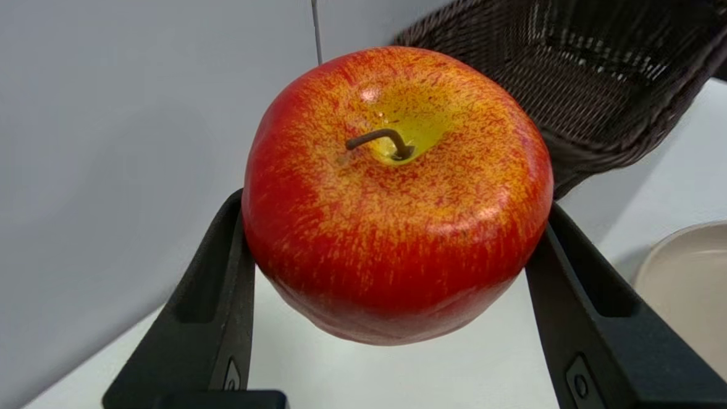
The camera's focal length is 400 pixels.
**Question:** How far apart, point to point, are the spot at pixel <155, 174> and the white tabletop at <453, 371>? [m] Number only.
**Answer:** 0.235

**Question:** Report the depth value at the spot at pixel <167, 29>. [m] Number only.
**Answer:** 0.214

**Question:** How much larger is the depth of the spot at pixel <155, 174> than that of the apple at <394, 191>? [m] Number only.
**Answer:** 0.175

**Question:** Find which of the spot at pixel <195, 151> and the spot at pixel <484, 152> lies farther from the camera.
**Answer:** spot at pixel <195, 151>

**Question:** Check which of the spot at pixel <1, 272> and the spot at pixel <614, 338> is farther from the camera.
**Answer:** spot at pixel <1, 272>

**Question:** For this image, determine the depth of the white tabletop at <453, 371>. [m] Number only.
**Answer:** 0.268

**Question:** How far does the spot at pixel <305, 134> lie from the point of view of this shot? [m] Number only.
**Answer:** 0.086

